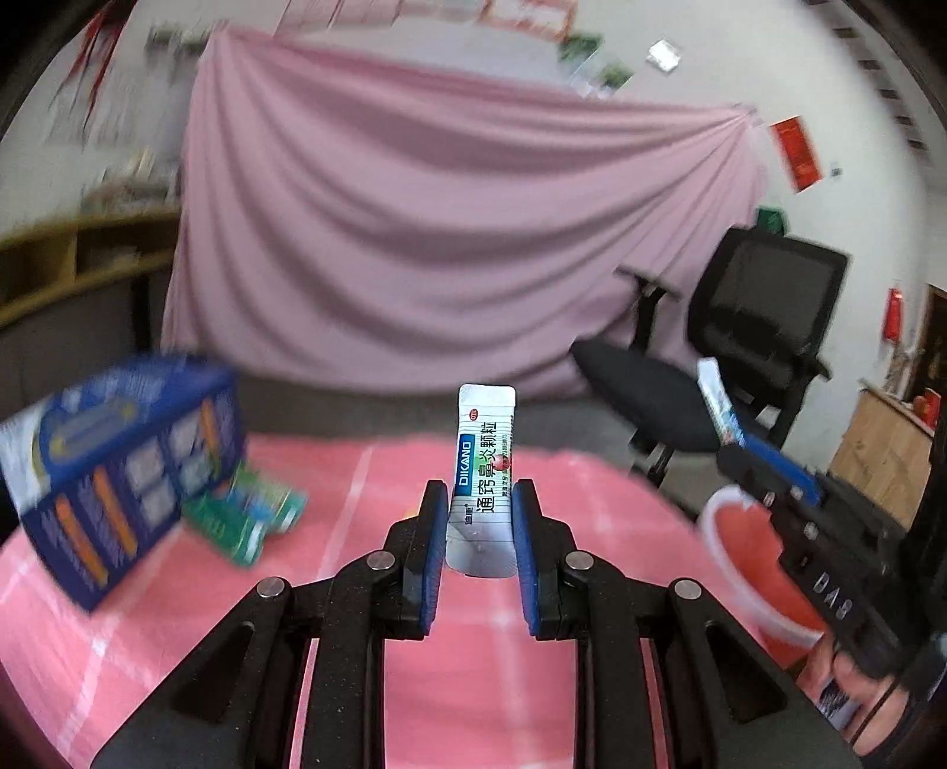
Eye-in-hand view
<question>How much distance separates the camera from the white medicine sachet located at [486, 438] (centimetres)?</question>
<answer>13.7 cm</answer>
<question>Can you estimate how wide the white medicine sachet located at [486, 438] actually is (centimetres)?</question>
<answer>2.0 cm</answer>
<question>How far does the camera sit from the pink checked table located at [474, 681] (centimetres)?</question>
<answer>14.3 cm</answer>
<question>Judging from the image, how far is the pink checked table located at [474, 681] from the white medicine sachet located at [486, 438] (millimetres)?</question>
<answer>127 mm</answer>
